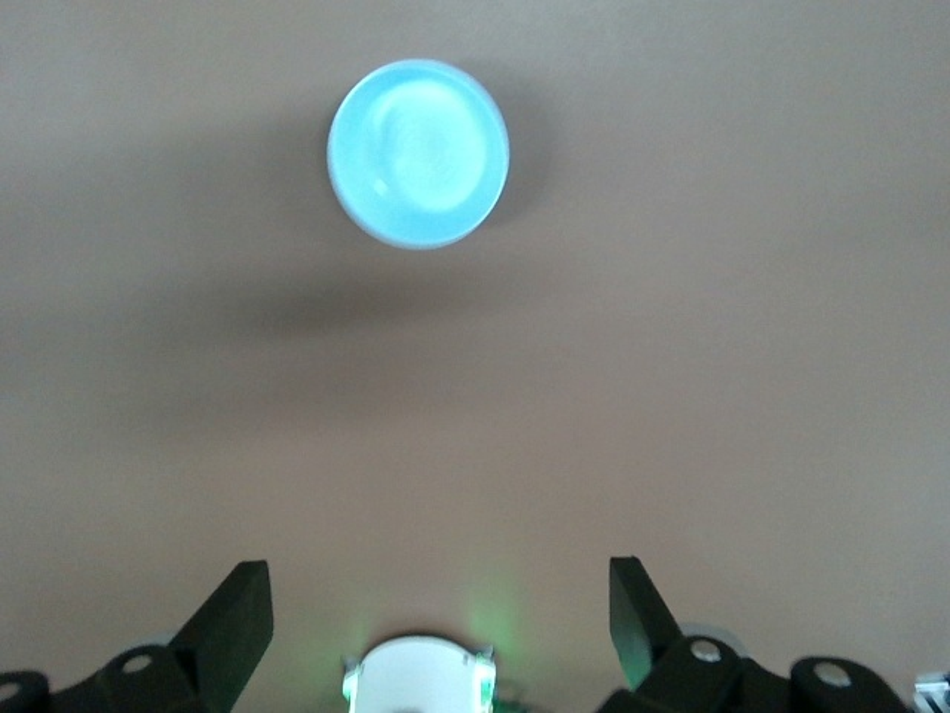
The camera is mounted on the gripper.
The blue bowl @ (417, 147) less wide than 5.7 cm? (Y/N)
N

